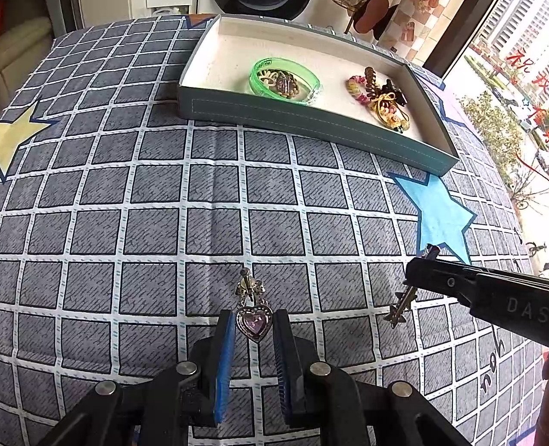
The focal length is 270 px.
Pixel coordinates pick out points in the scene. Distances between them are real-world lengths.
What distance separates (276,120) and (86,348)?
8.81 inches

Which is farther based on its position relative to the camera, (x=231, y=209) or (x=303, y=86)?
(x=303, y=86)

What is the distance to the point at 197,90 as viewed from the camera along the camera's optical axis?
18.7 cm

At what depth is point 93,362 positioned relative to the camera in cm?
11.7

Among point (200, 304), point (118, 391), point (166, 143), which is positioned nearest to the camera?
point (118, 391)

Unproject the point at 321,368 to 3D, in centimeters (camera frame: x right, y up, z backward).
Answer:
(1.6, -4.6, -7.5)

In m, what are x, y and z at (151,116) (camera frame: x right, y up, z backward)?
(-0.109, 0.100, -0.211)

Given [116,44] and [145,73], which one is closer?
[145,73]

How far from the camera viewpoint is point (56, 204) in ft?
0.50

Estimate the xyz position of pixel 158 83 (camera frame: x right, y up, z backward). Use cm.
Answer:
(-11.8, 15.1, -23.4)

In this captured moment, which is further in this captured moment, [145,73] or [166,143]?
[145,73]

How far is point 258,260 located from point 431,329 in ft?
0.50

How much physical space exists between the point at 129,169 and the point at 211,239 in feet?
0.29

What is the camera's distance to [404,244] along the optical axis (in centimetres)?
20.5

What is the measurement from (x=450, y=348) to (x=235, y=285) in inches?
7.43

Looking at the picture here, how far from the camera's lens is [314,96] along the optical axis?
25.4cm

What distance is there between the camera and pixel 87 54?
249mm

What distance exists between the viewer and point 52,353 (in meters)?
0.11

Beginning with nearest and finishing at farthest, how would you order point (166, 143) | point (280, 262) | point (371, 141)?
1. point (280, 262)
2. point (166, 143)
3. point (371, 141)

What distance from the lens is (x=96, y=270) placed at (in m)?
0.14

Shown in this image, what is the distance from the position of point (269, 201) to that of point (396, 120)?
0.618 feet

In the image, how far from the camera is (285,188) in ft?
0.67

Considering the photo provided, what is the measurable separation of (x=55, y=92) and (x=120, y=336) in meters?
0.30
